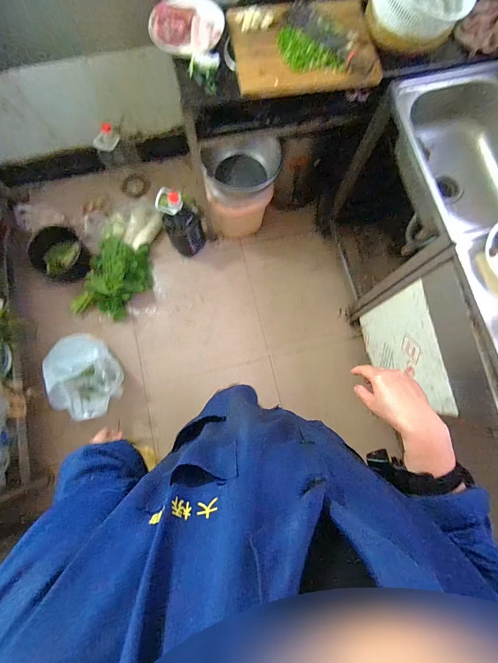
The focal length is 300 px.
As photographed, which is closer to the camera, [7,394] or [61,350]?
[7,394]

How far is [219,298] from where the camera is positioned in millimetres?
1544

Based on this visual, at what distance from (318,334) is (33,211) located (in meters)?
1.559

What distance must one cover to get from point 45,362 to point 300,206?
53.27 inches

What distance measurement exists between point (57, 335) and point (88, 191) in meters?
0.785

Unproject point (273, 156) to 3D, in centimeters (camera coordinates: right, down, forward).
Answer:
(10.2, -73.6, 125.1)

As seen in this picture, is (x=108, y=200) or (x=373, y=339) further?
(x=108, y=200)

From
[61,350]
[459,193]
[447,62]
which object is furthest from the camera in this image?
[61,350]

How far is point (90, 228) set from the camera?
1481 millimetres

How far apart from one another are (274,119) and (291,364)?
3.394ft

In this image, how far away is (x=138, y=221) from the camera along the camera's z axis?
151.6cm

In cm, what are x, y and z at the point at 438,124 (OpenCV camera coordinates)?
(62.8, -68.4, 98.8)

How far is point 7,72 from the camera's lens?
1209mm

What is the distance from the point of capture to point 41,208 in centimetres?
150.5

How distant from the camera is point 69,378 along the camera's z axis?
1.289 m

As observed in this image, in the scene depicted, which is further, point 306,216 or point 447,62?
point 306,216

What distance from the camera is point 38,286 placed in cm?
145.7

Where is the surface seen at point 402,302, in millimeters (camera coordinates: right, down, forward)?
(536, -102, 1039)

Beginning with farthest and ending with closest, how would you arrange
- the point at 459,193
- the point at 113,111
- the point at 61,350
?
the point at 113,111, the point at 61,350, the point at 459,193

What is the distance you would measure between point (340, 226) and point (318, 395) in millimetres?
833

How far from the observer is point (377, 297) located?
120.9cm

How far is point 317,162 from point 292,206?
223 mm

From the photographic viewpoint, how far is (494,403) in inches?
28.69
